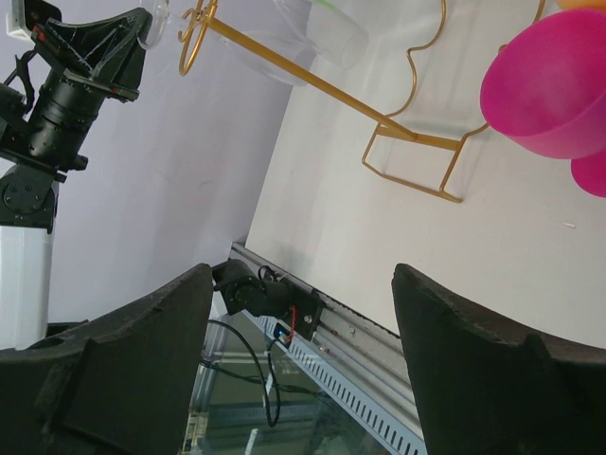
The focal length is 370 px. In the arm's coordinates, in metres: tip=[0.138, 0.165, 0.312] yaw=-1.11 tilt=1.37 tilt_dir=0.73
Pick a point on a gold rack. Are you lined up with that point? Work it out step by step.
Gold rack: at (201, 16)
Where the gripper would land if lowered vertically: (581, 316)
Error right in the picture ≈ -0.128 m
Error up in the picture ≈ 0.246 m
Picture right, in the arm's axes = (cos(yaw), sin(yaw)) = (cos(-1.11), sin(-1.11)) = (0.445, -0.896)
Picture up, in the arm's axes = (-sin(yaw), cos(yaw)) = (0.896, 0.445)
Move = error right × picture right + error up × picture up = -0.128 × (0.445, -0.896) + 0.246 × (0.896, 0.445) = (0.163, 0.224) m
Target = tip + move = (0.138, 0.165) + (0.163, 0.224) = (0.301, 0.389) m
Distance to move = √(0.163² + 0.224²) = 0.277 m
Lined up (within 0.02 m)? 0.277 ≥ 0.02, so no
